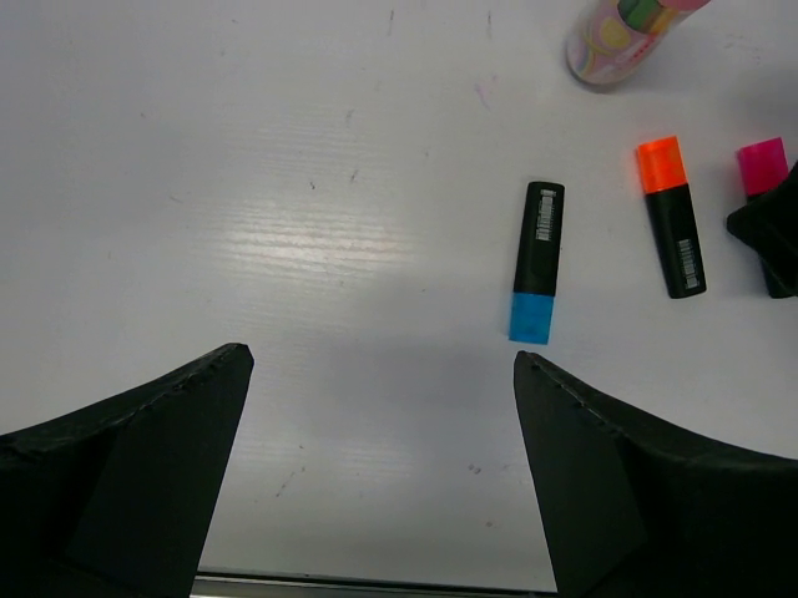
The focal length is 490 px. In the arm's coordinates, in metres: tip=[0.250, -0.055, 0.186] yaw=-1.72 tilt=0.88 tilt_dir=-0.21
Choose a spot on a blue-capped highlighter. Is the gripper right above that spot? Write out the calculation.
Blue-capped highlighter: at (541, 229)
Spot straight below the gripper: (374, 326)
Offset right in the picture: about 0.106 m
Offset up in the picture: about 0.062 m
Picture right, in the arm's axes = (cos(yaw), sin(yaw)) = (cos(-1.72), sin(-1.72)) = (-0.149, -0.989)
Picture up, in the arm's axes = (-sin(yaw), cos(yaw)) = (0.989, -0.149)
Move = offset right * picture right + offset up * picture up = 0.106 * (-0.149, -0.989) + 0.062 * (0.989, -0.149) = (0.046, -0.114) m
Goal = tip + move = (0.250, -0.055) + (0.046, -0.114) = (0.296, -0.169) m
Distance to move = sqrt(0.046^2 + (-0.114)^2) = 0.123 m
Lined up (within 0.02 m)? 0.123 >= 0.02, so no
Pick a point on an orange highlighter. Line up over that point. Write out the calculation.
Orange highlighter: at (663, 175)
Spot straight below the gripper: (374, 326)
Offset right in the picture: about 0.184 m
Offset up in the picture: about 0.099 m
Picture right, in the arm's axes = (cos(yaw), sin(yaw)) = (cos(-1.72), sin(-1.72)) = (-0.149, -0.989)
Picture up, in the arm's axes = (-sin(yaw), cos(yaw)) = (0.989, -0.149)
Move = offset right * picture right + offset up * picture up = 0.184 * (-0.149, -0.989) + 0.099 * (0.989, -0.149) = (0.070, -0.197) m
Goal = tip + move = (0.250, -0.055) + (0.070, -0.197) = (0.320, -0.252) m
Distance to move = sqrt(0.070^2 + (-0.197)^2) = 0.209 m
Lined up to begin with (within 0.02 m)? 0.209 >= 0.02, so no
